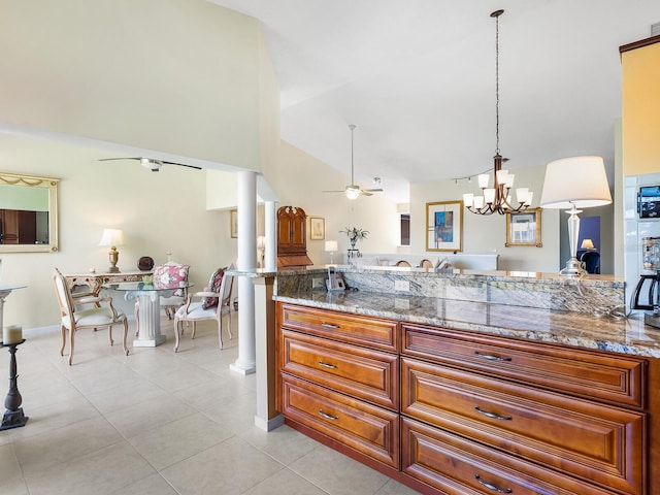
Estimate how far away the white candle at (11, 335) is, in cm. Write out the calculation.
Endpoints: (2, 339), (23, 339)
Real size ≈ 15.2 cm
Size in pixels = 23 - 2 = 21 px
Focal length ≈ 340 px
Distance = focal length · real size / size in pixels = 340 · 15.2 / 21 = 246.1 cm
